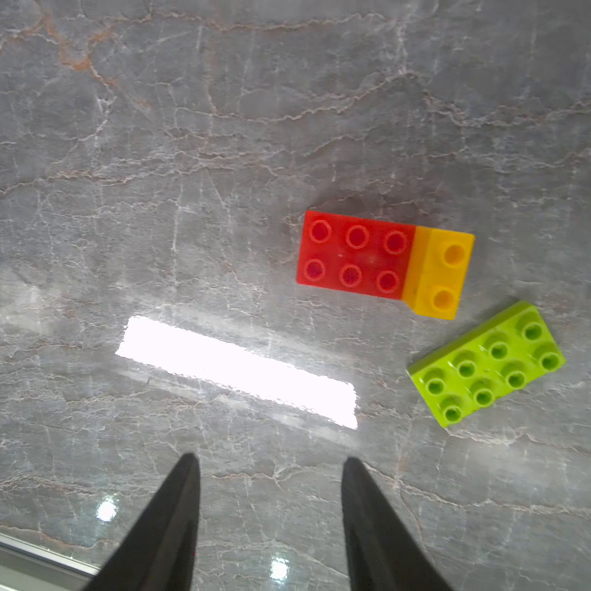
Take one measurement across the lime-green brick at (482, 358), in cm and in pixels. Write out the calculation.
Physical size ≈ 3.4 cm
Edges: (467, 332), (504, 395)
Apparent size = √((504 − 467)² + (395 − 332)²) = 73 px
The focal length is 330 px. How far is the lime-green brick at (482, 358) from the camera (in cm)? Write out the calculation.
Depth = focal length × physical size ÷ apparent size = 330 × 3.4 ÷ 73 = 15.4 cm
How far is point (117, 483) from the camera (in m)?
0.211
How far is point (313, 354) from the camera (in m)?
0.180
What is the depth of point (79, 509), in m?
0.218
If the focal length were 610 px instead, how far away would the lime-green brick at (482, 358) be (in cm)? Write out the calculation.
Depth = focal length × physical size ÷ apparent size = 610 × 3.4 ÷ 73 = 28.4 cm
